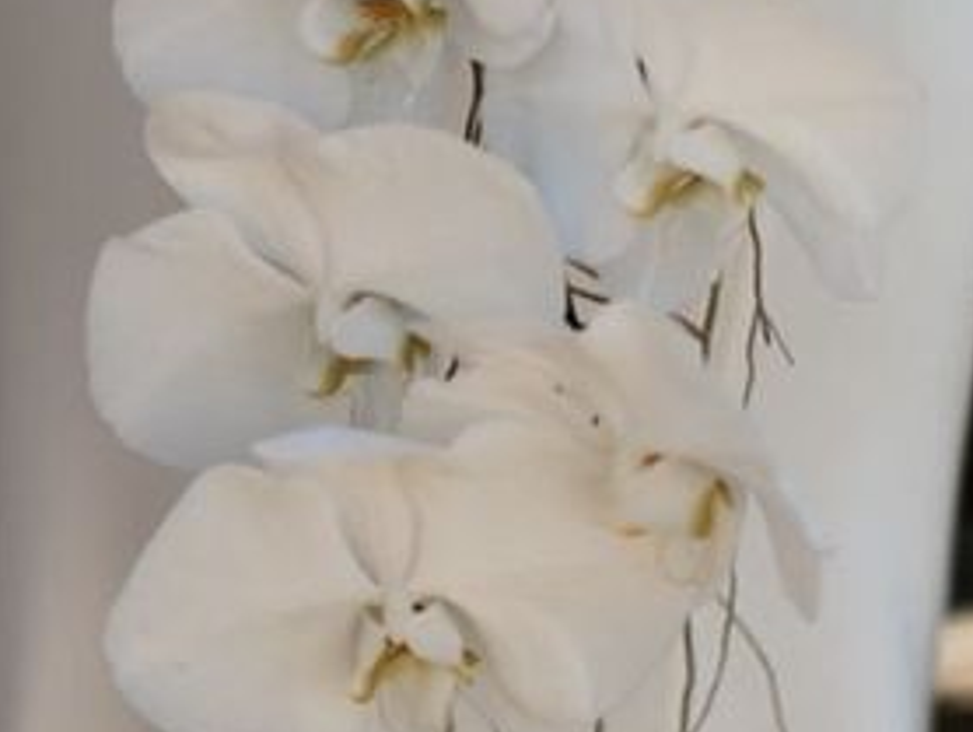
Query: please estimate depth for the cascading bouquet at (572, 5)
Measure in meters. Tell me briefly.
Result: The cascading bouquet at (572, 5) has a depth from the camera of 1.799 meters.
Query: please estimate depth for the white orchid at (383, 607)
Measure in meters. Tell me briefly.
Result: The white orchid at (383, 607) has a depth from the camera of 1.808 meters.
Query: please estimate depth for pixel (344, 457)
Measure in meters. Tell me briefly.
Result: Pixel (344, 457) has a depth from the camera of 1.772 meters.
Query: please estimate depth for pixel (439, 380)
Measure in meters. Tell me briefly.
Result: Pixel (439, 380) has a depth from the camera of 1.790 meters.
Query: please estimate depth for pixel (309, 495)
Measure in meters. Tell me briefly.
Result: Pixel (309, 495) has a depth from the camera of 1.793 meters.
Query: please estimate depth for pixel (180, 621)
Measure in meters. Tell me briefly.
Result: Pixel (180, 621) has a depth from the camera of 1.812 meters.
